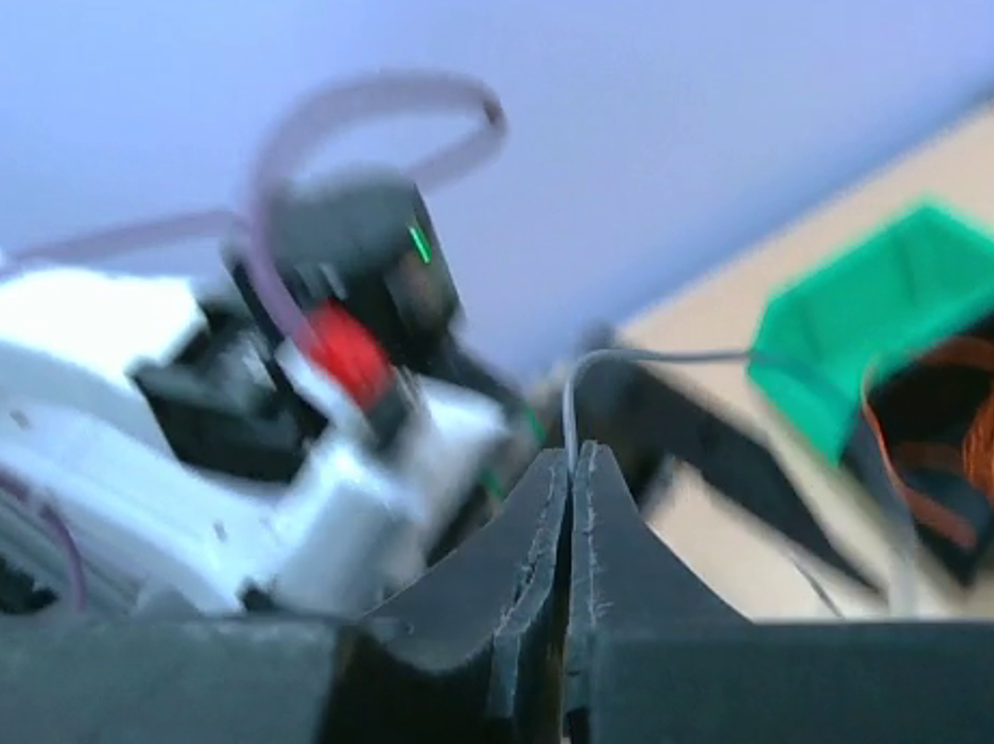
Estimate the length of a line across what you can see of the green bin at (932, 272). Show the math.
Real size ≈ 18.7 cm
Opposite edges: (774, 406), (977, 226)
Apparent size = √((977 − 774)² + (406 − 226)²) = 271 px
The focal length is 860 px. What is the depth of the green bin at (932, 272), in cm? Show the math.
Depth = focal length × real size / apparent size = 860 × 18.7 / 271 = 59.3 cm
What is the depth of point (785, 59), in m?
0.76
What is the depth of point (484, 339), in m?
0.80
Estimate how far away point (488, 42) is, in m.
0.67
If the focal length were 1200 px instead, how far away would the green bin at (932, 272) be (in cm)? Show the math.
Depth = focal length × real size / apparent size = 1200 × 18.7 / 271 = 82.8 cm
